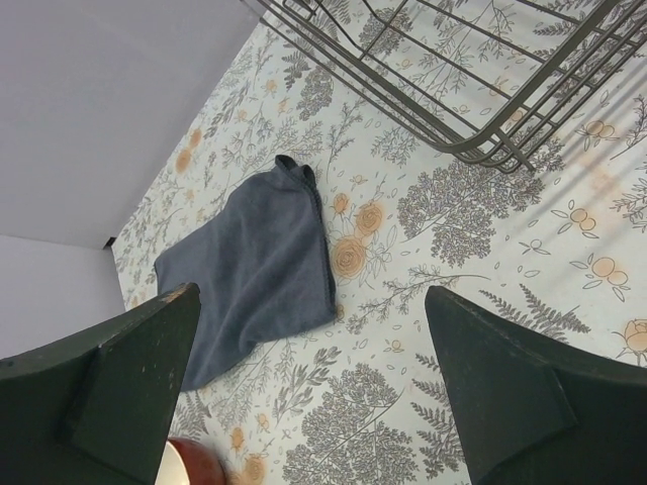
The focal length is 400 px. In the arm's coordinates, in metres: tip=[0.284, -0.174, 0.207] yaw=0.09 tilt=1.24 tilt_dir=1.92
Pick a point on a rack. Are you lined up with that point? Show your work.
Rack: at (360, 56)
Spot straight below the gripper: (469, 326)
Offset right in the image ≈ -0.078 m
Offset up in the image ≈ 0.278 m
Image right, in the arm's axes = (cos(yaw), sin(yaw)) = (cos(0.09), sin(0.09)) = (0.996, 0.090)
Image up, in the arm's axes = (-sin(yaw), cos(yaw)) = (-0.090, 0.996)
Move = offset right × image right + offset up × image up = -0.078 × (0.996, 0.090) + 0.278 × (-0.090, 0.996) = (-0.103, 0.270) m
Target = tip + move = (0.284, -0.174) + (-0.103, 0.270) = (0.181, 0.096) m
Length of the move = √((-0.103)² + 0.270²) = 0.289 m
Lined up (within 0.02 m)? 0.289 ≥ 0.02, so no
